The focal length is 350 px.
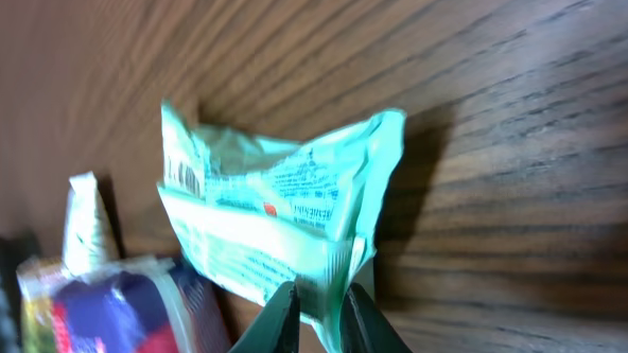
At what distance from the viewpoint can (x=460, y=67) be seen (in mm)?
92

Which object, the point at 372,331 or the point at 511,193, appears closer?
the point at 372,331

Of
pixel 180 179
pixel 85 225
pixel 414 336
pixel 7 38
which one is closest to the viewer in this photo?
pixel 414 336

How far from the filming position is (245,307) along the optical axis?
0.574 feet

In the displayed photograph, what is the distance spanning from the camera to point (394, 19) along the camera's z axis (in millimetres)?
101

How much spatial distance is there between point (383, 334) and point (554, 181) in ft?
0.187

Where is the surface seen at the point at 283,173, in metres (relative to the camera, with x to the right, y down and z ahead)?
(-0.010, -0.001, 0.112)

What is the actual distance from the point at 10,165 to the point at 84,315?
45.2 cm

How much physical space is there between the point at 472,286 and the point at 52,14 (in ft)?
1.149

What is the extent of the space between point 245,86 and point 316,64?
3.9 centimetres

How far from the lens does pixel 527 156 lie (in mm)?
86

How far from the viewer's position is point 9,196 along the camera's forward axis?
51.9 centimetres

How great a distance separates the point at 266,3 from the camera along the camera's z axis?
0.131 metres

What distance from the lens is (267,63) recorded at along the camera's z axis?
13.6cm

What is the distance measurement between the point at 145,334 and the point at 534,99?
0.168 m

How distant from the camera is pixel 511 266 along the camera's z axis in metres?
0.092

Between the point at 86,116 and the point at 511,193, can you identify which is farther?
the point at 86,116

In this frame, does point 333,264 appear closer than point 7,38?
Yes

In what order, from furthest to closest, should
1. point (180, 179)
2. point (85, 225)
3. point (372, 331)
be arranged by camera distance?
point (85, 225) > point (180, 179) > point (372, 331)

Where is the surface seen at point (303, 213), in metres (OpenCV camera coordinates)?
(-0.003, 0.011, 0.106)

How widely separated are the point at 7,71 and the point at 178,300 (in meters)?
0.412

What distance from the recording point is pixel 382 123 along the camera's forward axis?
0.295 feet

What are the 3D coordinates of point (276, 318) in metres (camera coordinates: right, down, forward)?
(-0.008, 0.030, 0.072)
